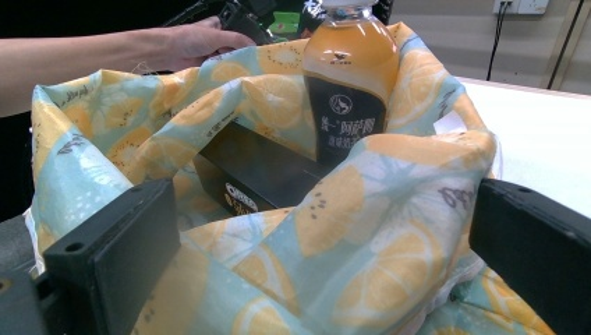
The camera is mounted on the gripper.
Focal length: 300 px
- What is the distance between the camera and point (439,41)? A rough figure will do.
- Approximately 141 cm.
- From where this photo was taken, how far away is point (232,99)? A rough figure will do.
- Approximately 22 cm.
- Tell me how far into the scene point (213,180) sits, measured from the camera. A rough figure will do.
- Approximately 23 cm.
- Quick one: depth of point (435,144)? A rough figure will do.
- Approximately 8 cm.
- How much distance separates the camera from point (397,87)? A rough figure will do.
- Approximately 18 cm.
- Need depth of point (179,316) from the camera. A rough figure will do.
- Approximately 8 cm.
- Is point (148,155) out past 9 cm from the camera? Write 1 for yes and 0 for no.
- 1
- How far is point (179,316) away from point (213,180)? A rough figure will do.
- Approximately 16 cm.
